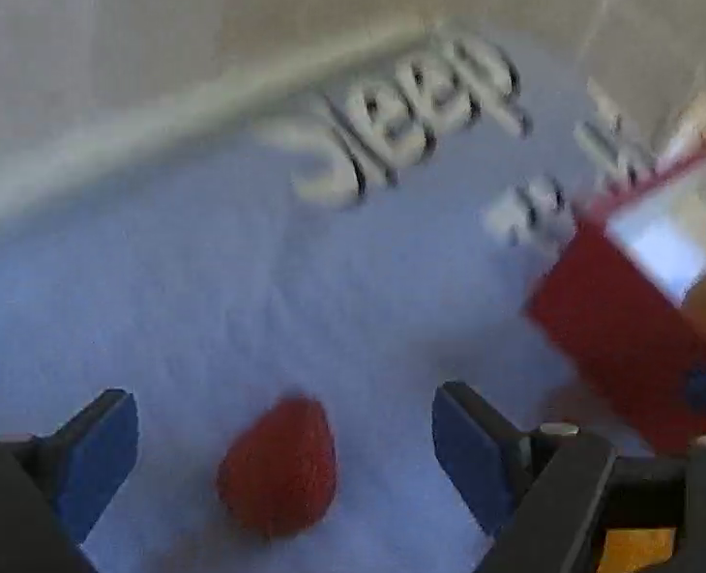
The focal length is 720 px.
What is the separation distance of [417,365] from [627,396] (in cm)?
10.1

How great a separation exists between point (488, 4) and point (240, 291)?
0.942ft

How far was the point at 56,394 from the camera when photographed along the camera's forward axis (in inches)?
9.13

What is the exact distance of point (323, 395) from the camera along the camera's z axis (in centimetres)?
27.6

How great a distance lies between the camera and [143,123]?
1.029ft

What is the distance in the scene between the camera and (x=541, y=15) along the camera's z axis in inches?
17.17

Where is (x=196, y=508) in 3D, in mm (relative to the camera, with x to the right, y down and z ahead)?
(-51, 75, 229)

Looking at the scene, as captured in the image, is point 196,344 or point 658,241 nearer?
point 196,344

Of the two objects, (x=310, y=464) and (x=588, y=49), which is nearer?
(x=310, y=464)

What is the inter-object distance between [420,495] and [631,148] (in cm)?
27.4

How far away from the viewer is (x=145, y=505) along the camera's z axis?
222 millimetres

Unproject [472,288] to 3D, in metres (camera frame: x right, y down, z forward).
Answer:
(0.057, 0.001, 0.341)

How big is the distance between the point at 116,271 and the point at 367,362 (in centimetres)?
10.7

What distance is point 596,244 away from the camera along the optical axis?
298 mm

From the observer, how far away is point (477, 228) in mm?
370

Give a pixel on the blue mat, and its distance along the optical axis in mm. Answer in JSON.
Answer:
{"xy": [91, 305], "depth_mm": 258}

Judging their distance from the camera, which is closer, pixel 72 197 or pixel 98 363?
pixel 98 363

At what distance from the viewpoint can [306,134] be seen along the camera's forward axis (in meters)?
0.355
